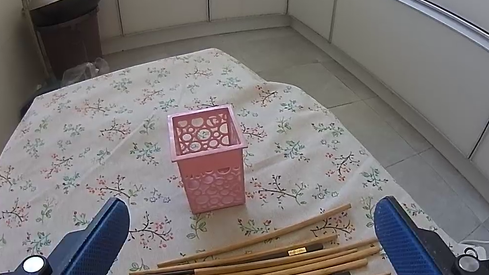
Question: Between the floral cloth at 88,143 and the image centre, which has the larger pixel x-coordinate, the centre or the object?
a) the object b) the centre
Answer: b

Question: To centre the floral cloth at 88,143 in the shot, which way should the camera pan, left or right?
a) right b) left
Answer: b

